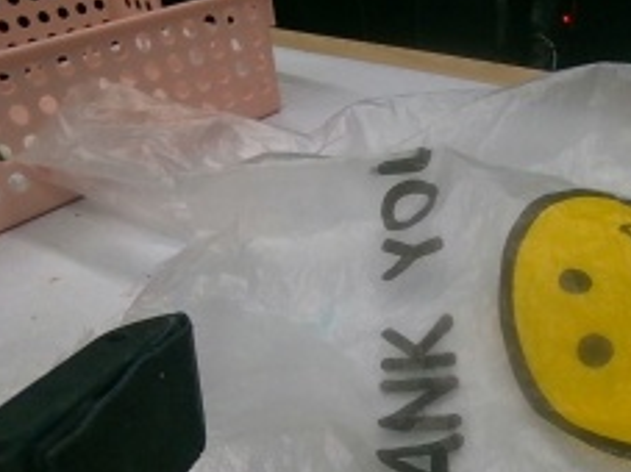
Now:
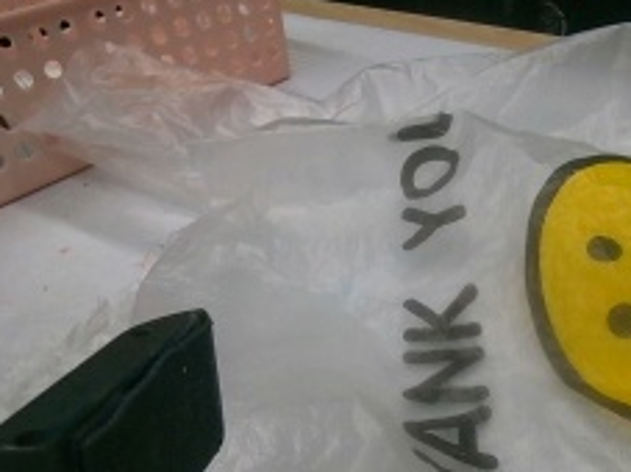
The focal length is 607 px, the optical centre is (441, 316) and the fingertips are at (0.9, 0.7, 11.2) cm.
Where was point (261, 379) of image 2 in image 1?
[237, 409]
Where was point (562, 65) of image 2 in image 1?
[540, 102]
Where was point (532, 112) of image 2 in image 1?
[510, 147]
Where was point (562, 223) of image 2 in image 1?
[536, 256]
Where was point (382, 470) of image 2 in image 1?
out of view
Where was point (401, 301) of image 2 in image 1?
[379, 331]
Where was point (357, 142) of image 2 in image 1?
[339, 176]
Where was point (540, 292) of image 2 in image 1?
[513, 323]
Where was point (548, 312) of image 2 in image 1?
[521, 342]
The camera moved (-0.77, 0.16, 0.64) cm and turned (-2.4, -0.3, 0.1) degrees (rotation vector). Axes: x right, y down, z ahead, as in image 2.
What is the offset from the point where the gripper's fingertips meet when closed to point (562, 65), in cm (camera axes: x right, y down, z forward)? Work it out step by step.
Same point in image 1: (540, 102)
Lens distortion: small
With the camera's turn undone = (540, 102) rotated by (2.4, 0.3, -0.1) degrees = (544, 73)
Shift in x = 544 - 562 = -18 px
Pixels from centre = 544 - 441 = 103 px
Depth = (focal length · move right - pixels from centre · move ahead) / shift = (607 · (-0.77) - 103 · 0.64) / (-18) = (-467.39 - 65.92) / (-18) = -533.31 / (-18) = 29.6 cm
Right of the camera = (x - centre x) · depth / focal length = (562 - 441) · 29.6 / 607 = 5.9 cm
Down from the camera = (y - centre y) · depth / focal length = (65 - 316) · 29.6 / 607 = -12.2 cm
From the fingertips = (right, down, depth) - fingertips = (5.9, -12.2, 29.6) - (0.9, 0.7, 11.2) = (5.0, -12.9, 18.4) cm
Is that point where the fingertips would close? no
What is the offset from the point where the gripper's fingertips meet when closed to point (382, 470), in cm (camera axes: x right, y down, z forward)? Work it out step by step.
Same point in image 1: out of view, so can't triangulate
Depth ≈ 17.4 cm
Right of the camera = (x - centre x) · depth / focal length = (382 - 441) · 17.4 / 607 = -1.7 cm
Down from the camera = (y - centre y) · depth / focal length = (470 - 316) · 17.4 / 607 = 4.4 cm
From the fingertips = (right, down, depth) - fingertips = (-1.7, 4.4, 17.4) - (0.9, 0.7, 11.2) = (-2.6, 3.7, 6.2) cm
Is that point where the fingertips would close? no
